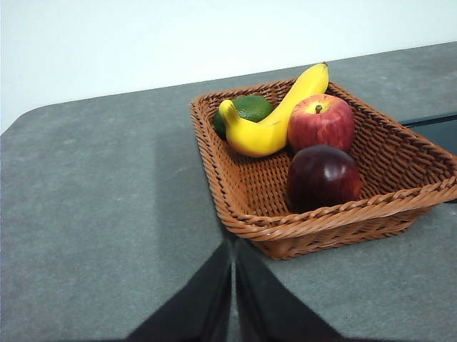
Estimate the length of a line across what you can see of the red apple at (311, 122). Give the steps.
Real size ≈ 6.6 cm
Endpoints: (288, 123), (354, 122)
Size in the image = √((354 − 288)² + (123 − 122)²) = 66 px
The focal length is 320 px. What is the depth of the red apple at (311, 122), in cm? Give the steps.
Distance = focal length × real size ÷ size in the image = 320 × 6.6 ÷ 66 = 32.0 cm
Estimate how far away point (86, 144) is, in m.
0.496
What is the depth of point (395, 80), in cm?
60.4
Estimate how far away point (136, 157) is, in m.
0.445
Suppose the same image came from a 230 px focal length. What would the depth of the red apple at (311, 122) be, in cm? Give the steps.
Distance = focal length × real size ÷ size in the image = 230 × 6.6 ÷ 66 = 23.0 cm
